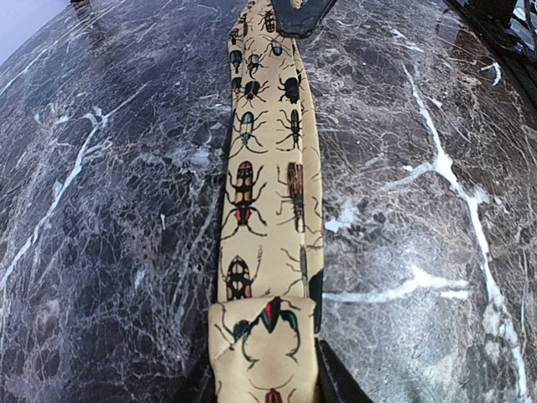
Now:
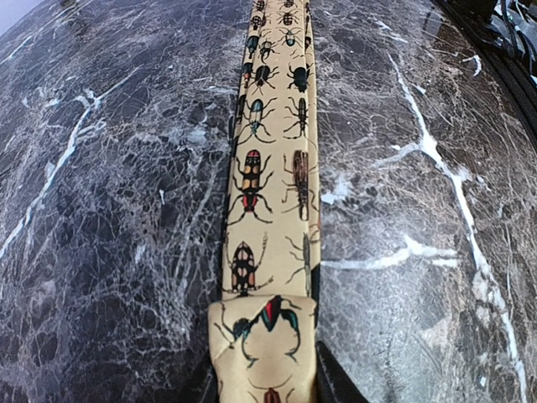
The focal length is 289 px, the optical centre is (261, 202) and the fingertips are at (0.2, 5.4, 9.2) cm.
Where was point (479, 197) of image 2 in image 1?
[496, 221]
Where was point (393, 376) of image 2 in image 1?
out of view
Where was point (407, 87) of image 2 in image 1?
[422, 101]
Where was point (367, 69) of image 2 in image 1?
[380, 82]
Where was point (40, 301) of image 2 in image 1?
[45, 319]
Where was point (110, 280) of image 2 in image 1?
[110, 303]
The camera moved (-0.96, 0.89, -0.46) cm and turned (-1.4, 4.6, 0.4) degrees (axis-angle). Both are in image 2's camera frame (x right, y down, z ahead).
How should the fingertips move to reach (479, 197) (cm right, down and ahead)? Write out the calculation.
Same point in image 1: (496, 221)
Lens distortion: too large to triangulate
Depth ≈ 13.0 cm
Right of the camera ≈ 12.3 cm
Down from the camera ≈ -0.3 cm
From the fingertips = (right, down, depth) - fingertips = (12.3, -0.3, 13.0) - (0.2, 5.4, 9.2) = (12.1, -5.7, 3.8) cm
Between the fingers? no
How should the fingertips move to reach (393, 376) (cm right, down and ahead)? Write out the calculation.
Same point in image 1: out of view, so can't triangulate
Depth ≈ 9.0 cm
Right of the camera ≈ 5.1 cm
Down from the camera ≈ 6.8 cm
From the fingertips = (right, down, depth) - fingertips = (5.1, 6.8, 9.0) - (0.2, 5.4, 9.2) = (4.9, 1.4, -0.2) cm
Between the fingers? maybe
